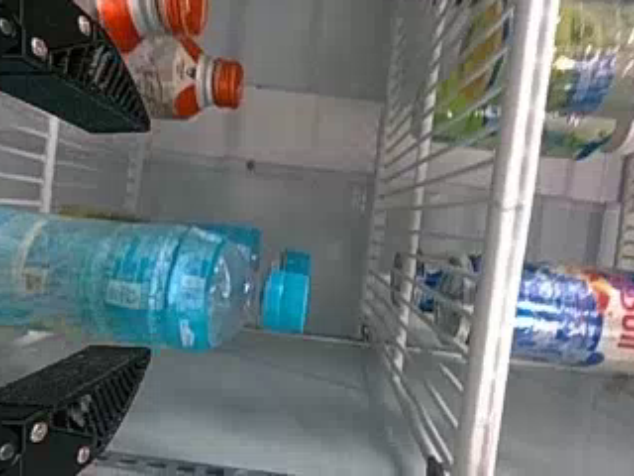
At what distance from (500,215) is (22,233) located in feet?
0.713

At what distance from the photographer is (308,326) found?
50.3 cm

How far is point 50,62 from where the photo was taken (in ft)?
0.416

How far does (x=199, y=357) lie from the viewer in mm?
371

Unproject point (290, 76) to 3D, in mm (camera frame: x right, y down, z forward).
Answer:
(-32, -189, 500)

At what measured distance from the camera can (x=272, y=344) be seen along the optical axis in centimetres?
43.8

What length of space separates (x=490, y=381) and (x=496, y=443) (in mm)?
26

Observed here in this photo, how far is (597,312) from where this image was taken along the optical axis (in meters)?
0.208

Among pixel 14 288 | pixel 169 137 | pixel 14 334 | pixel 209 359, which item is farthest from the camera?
pixel 169 137

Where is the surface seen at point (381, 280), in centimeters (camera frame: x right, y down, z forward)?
(6.4, 4.3, 43.5)

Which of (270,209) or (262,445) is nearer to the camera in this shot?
(262,445)

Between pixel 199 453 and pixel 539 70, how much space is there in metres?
0.237

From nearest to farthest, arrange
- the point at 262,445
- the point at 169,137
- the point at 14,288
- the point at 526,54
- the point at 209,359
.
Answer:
the point at 526,54 < the point at 14,288 < the point at 262,445 < the point at 209,359 < the point at 169,137

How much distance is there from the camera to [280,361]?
0.386 m

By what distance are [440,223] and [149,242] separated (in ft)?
1.260

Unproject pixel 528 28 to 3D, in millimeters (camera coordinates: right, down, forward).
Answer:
(78, -77, 160)

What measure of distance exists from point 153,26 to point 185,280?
0.438 feet

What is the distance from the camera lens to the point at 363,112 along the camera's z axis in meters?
0.494

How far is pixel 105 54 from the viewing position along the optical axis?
153 millimetres

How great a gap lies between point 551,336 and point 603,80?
5.17 inches

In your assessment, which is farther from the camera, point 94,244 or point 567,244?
point 567,244

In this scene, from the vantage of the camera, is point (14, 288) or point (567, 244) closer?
point (14, 288)

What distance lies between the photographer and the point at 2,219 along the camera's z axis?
21.1 cm
